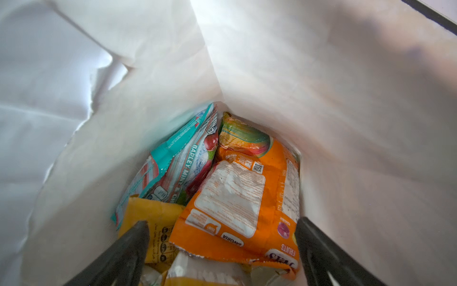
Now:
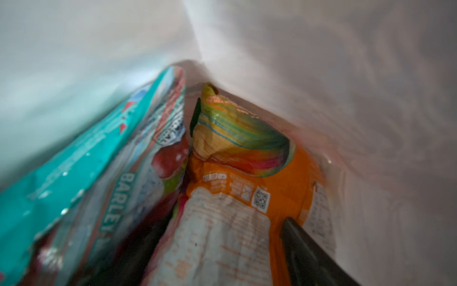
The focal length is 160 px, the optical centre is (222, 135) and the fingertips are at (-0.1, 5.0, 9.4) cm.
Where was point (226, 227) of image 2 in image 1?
[236, 175]
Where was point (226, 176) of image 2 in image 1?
[236, 155]
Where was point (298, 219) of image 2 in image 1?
[279, 177]
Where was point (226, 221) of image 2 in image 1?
[236, 173]
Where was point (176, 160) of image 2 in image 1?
[213, 142]
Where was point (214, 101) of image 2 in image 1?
[229, 120]
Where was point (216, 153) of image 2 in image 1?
[231, 144]
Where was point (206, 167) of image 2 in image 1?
[227, 152]
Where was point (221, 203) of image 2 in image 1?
[233, 166]
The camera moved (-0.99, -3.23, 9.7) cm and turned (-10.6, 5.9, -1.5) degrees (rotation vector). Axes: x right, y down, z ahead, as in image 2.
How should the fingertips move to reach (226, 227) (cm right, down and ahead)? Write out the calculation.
Same point in image 1: (236, 175)
Lens distortion: small
With the camera's turn undone = (236, 175) rotated by (10.6, -5.9, 1.5) degrees = (219, 145)
Shift in y = 145 - 227 = -82 px
Pixels from centre = 145 - 135 = 10 px
Depth = (focal length × move down - pixels from centre × move ahead) / shift = (160 × (-3.23) - 10 × 9.7) / (-82) = (-516.8 - 97) / (-82) = -613.8 / (-82) = 7.5 cm
Right of the camera ≈ 0.2 cm
Down from the camera ≈ 4.0 cm
Offset = (right, down, depth) - fingertips = (0.2, 4.0, 7.5) - (-0.1, 5.0, 9.4) = (0.3, -1.0, -1.9) cm
Between the fingers? maybe
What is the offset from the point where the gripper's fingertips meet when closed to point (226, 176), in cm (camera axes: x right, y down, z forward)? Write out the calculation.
Same point in image 1: (236, 155)
Lens distortion: small
With the camera's turn undone = (236, 155) rotated by (10.6, -5.9, 1.5) degrees = (219, 125)
Shift in y = 125 - 176 = -51 px
Pixels from centre = 125 - 135 = -10 px
Depth = (focal length × move down - pixels from centre × move ahead) / shift = (160 × (-3.23) - (-10) × 9.7) / (-51) = (-516.8 - (-97)) / (-51) = -419.8 / (-51) = 8.2 cm
Right of the camera = (x - centre x) × depth / focal length = (226 - 222) × 8.2 / 160 = 0.2 cm
Down from the camera = (y - centre y) × depth / focal length = (176 - 135) × 8.2 / 160 = 2.1 cm
Offset = (right, down, depth) - fingertips = (0.2, 2.1, 8.2) - (-0.1, 5.0, 9.4) = (0.3, -2.9, -1.2) cm
Between the fingers? no
